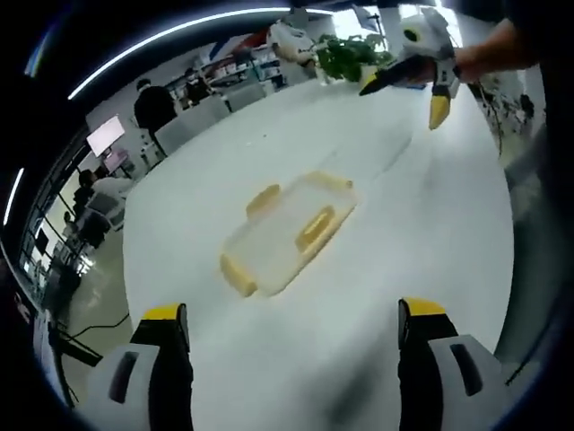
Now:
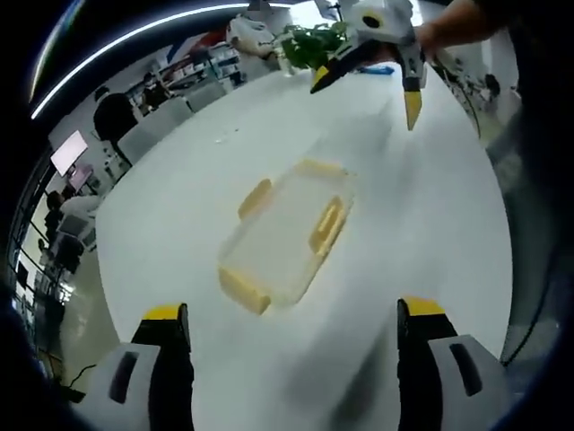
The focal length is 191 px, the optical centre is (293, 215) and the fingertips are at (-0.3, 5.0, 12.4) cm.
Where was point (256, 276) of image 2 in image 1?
[250, 266]
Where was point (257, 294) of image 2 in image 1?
[246, 281]
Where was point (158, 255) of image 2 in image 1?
[174, 239]
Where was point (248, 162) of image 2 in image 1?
[268, 167]
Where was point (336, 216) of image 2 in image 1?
[328, 223]
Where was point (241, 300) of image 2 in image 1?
[234, 284]
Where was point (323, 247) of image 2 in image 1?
[310, 247]
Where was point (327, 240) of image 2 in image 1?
[316, 242]
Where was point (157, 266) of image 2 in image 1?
[171, 247]
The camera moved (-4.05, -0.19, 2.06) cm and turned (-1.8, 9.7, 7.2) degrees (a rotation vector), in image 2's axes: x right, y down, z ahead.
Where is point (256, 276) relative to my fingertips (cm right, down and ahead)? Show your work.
Match in image 1: (250, 266)
Lens distortion: small
Without the rotation = (250, 266) rotated by (1.8, -9.7, -7.2) degrees = (222, 269)
Disparity in x = 222 − 256 = -34 px
Pixels from centre = 222 − 293 = -71 px
Depth = (focal length × move right − pixels from centre × move ahead) ÷ disparity = (191 × (-4.05) − (-71) × 2.06) ÷ (-34) = (-773.55 − (-146.26)) ÷ (-34) = -627.29 ÷ (-34) = 18.4 cm
Right of the camera ≈ -3.7 cm
Down from the camera ≈ 6.3 cm
From the fingertips = (right, down, depth) − fingertips = (-3.7, 6.3, 18.4) − (-0.3, 5.0, 12.4) = (-3.4, 1.3, 6.0) cm
Would closing now pinch that exact spot? no
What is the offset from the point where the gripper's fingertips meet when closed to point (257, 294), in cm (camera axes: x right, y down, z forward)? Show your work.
Match in image 1: (246, 281)
Lens distortion: small
Without the rotation = (246, 281) rotated by (1.8, -9.7, -7.2) degrees = (220, 285)
Disparity in x = 220 − 257 = -37 px
Pixels from centre = 220 − 293 = -73 px
Depth = (focal length × move right − pixels from centre × move ahead) ÷ disparity = (191 × (-4.05) − (-73) × 2.06) ÷ (-37) = (-773.55 − (-150.38)) ÷ (-37) = -623.17 ÷ (-37) = 16.8 cm
Right of the camera ≈ -3.4 cm
Down from the camera ≈ 7.6 cm
From the fingertips = (right, down, depth) − fingertips = (-3.4, 7.6, 16.8) − (-0.3, 5.0, 12.4) = (-3.1, 2.6, 4.4) cm
Would closing now pinch that exact spot? no
